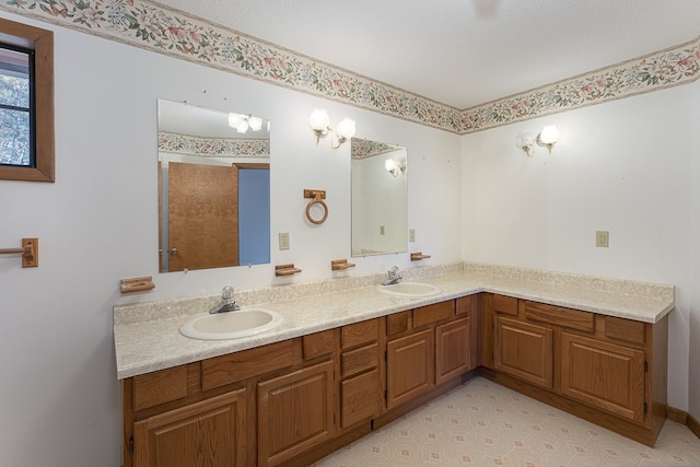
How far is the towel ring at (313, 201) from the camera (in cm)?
224.2
